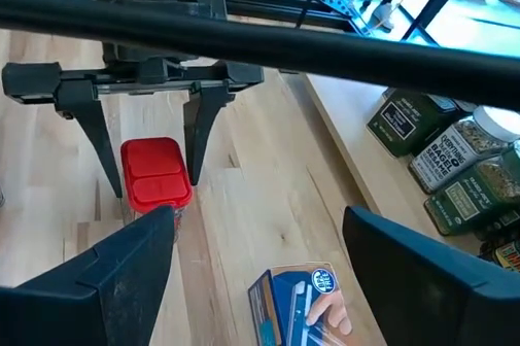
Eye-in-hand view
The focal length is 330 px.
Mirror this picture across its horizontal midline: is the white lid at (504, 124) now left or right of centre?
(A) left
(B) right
B
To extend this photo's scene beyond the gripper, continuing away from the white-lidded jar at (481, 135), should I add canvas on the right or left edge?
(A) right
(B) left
B
